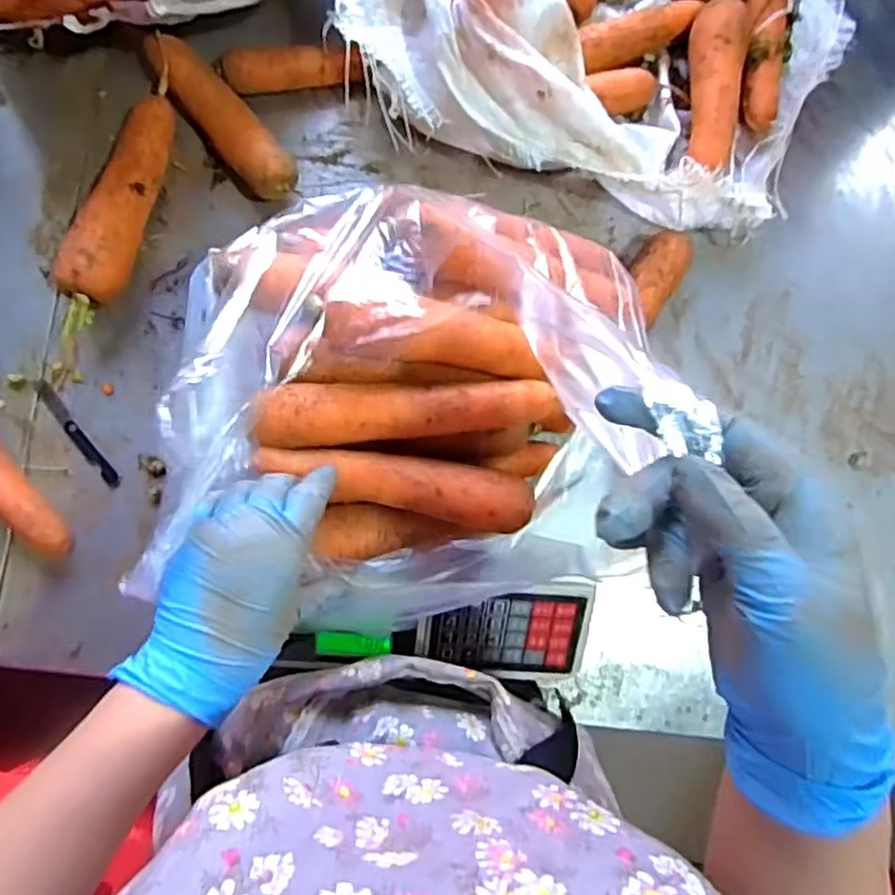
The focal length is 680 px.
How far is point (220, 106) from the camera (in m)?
0.60
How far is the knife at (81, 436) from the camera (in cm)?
59.7
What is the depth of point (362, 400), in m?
0.37
